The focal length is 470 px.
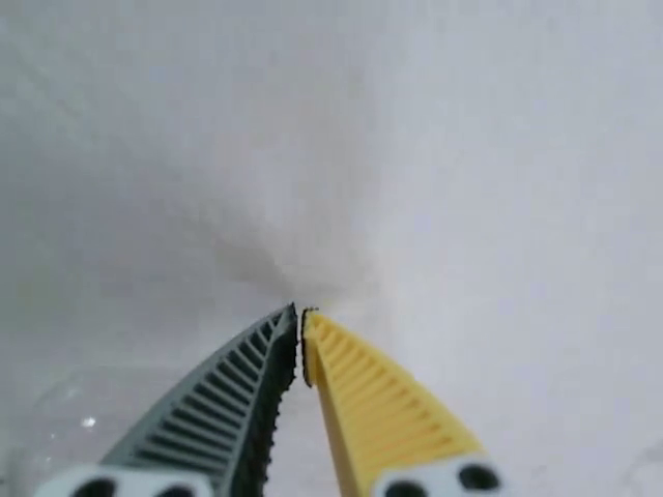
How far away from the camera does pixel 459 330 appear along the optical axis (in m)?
0.163

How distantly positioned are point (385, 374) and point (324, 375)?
1.4 centimetres

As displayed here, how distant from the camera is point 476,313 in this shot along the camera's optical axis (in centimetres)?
16.0

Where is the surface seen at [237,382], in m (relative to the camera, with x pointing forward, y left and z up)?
(0.103, 0.021, -0.030)

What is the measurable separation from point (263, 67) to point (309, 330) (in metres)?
0.072

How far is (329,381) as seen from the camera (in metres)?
0.105

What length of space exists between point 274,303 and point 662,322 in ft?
0.440

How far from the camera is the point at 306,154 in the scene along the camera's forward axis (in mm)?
137

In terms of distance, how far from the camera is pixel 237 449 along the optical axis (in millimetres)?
84

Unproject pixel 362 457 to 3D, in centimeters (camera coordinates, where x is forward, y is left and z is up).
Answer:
(8.5, -0.5, -3.8)

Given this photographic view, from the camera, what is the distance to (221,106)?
0.432ft

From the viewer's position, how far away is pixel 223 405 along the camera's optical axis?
0.313ft

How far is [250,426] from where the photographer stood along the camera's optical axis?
0.300ft

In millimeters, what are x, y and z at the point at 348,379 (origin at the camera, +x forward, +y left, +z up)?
(106, -4, -30)

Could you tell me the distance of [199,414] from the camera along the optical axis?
9.1 cm

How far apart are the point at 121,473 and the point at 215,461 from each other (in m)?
0.015
